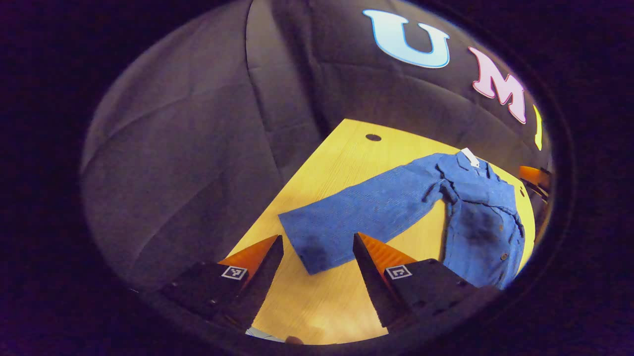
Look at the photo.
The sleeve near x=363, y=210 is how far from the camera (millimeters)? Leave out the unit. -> 288
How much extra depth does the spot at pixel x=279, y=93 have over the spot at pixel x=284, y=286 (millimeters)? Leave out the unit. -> 376
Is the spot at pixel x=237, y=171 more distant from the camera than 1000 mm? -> No
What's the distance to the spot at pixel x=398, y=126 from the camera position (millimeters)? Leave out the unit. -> 539
